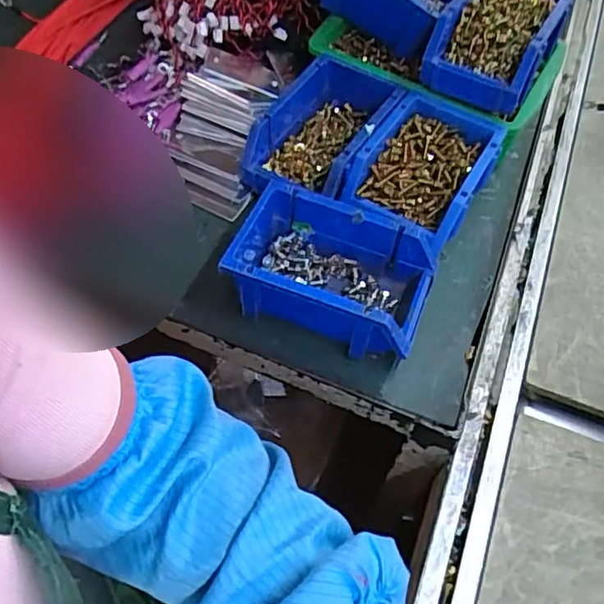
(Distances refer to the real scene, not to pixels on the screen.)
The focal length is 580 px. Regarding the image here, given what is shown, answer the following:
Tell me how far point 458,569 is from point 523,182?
1.355ft

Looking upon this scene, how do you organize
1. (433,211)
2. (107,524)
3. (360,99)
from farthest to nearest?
(360,99) > (433,211) > (107,524)

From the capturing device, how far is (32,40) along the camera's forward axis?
68.5cm

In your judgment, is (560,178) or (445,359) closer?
(445,359)

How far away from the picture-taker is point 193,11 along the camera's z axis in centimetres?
63.7

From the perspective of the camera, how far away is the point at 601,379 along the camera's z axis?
0.520m

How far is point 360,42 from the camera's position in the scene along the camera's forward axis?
653 mm

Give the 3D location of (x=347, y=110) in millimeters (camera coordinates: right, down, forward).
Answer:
(50, -210, 628)

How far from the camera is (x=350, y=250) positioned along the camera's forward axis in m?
0.521

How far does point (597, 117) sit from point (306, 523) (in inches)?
24.02

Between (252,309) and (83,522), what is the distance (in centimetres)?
23.1

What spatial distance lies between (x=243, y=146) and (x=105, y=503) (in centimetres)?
37.9

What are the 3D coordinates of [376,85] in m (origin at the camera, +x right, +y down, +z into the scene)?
(0.078, -0.226, 0.595)

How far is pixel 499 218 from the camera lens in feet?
1.981

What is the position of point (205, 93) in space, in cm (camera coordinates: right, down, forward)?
(-10.0, -21.6, 59.9)

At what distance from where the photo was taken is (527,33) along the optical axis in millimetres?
570

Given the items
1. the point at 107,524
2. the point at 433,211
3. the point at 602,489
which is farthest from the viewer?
the point at 433,211

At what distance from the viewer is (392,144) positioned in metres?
0.559

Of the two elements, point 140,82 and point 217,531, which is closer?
point 217,531

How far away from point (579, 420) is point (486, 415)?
0.288ft

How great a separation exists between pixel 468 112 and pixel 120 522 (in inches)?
18.73

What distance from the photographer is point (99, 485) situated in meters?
0.305

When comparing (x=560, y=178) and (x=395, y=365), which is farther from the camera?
(x=560, y=178)
